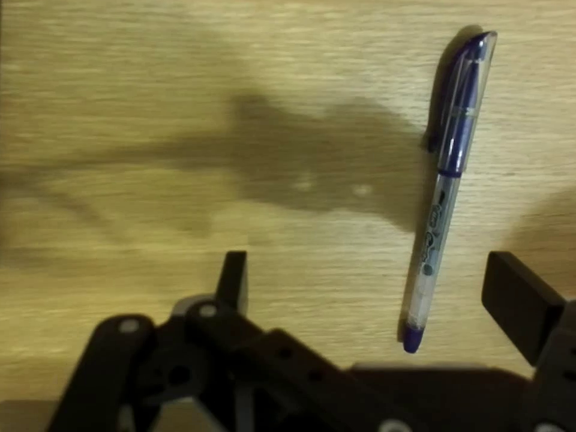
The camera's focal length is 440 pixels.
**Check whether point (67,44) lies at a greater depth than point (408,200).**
No.

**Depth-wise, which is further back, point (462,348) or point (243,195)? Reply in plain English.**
Between point (462,348) and point (243,195), the one lying at greater depth is point (462,348).

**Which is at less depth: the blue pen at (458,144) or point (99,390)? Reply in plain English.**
The blue pen at (458,144) and point (99,390) differ in depth, and the closer of them is point (99,390).

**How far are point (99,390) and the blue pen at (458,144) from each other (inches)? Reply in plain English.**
The Euclidean distance from point (99,390) to the blue pen at (458,144) measures 5.9in.

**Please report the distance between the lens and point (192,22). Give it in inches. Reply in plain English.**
Point (192,22) has a depth from the camera of 6.2in.

